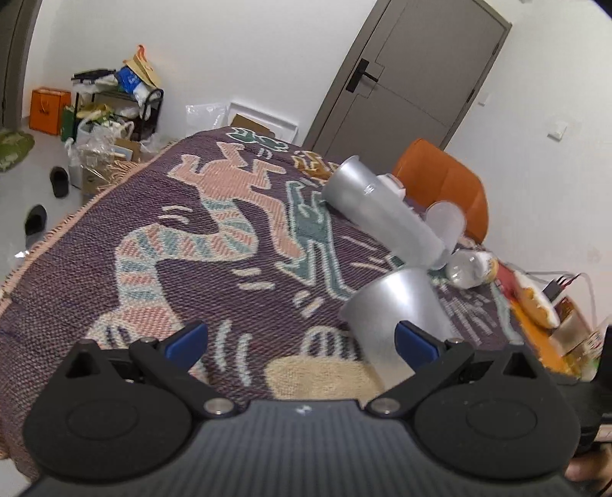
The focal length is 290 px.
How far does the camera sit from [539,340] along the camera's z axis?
44.6cm

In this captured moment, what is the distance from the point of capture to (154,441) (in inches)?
1.66

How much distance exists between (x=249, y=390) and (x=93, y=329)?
0.109 m

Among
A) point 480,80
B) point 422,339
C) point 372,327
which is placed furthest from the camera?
point 480,80

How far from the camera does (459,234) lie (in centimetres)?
46.0

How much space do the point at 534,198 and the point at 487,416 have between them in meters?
1.317

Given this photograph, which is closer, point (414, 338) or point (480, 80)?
point (414, 338)

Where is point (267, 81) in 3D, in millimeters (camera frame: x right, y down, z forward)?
(-207, -1031, 1449)

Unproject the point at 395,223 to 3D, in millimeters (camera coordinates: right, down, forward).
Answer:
(124, -44, 366)

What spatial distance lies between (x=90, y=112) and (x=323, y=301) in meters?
1.925

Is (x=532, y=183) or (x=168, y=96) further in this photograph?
(x=168, y=96)

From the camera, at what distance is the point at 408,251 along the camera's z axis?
36.8 cm

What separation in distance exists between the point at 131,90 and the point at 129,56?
36.9cm

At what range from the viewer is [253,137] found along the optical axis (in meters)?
0.529

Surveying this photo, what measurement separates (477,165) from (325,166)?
1.255 m

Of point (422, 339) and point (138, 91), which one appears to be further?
point (138, 91)

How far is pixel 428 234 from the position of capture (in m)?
0.360

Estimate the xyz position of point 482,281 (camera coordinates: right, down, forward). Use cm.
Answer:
(29.2, 4.3, 39.5)

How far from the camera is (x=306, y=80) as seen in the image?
144.9 centimetres

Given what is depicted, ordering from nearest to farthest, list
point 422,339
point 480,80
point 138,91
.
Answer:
point 422,339, point 138,91, point 480,80

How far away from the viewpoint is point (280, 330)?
21.3cm

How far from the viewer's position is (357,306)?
20.1 cm

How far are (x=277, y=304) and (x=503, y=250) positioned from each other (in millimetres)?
1217
